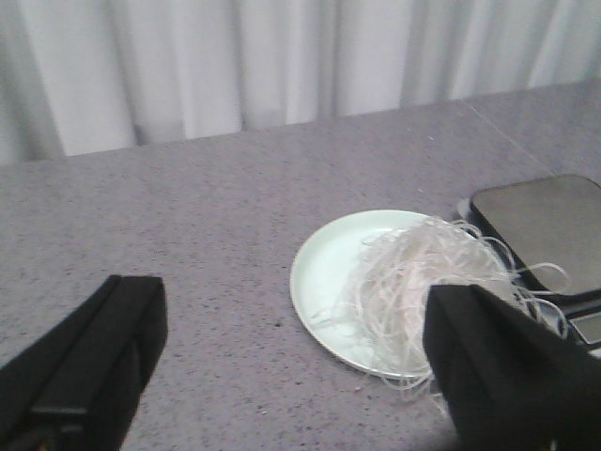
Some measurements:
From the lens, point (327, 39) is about 65.4 centimetres away.
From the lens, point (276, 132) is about 66.0 centimetres away.
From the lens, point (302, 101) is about 67.0 centimetres away.
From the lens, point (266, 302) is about 41.3 centimetres away.
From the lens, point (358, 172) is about 56.8 centimetres away.
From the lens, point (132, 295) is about 9.7 centimetres away.
